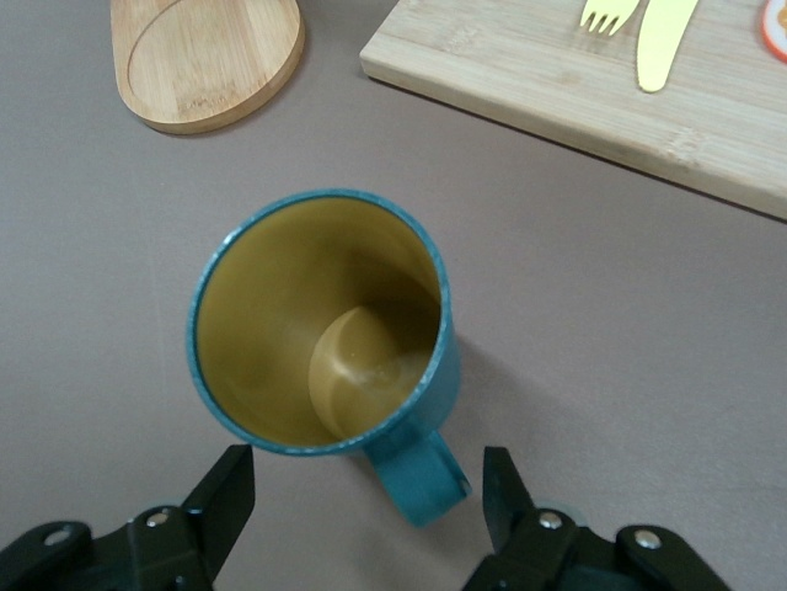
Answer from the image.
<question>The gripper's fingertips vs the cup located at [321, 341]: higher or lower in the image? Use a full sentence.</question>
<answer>The gripper's fingertips are lower in the image.</answer>
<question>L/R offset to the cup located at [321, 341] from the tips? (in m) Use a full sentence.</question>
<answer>Seen from the wrist camera, the cup located at [321, 341] is offset from the fingertips by 0.025 m left.</answer>
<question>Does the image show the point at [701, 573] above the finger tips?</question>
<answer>No.</answer>
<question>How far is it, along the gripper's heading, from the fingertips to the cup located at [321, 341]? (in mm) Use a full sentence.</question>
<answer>Projected onto the approach axis, the distance from the fingertips to the cup located at [321, 341] comes to 62 mm.</answer>
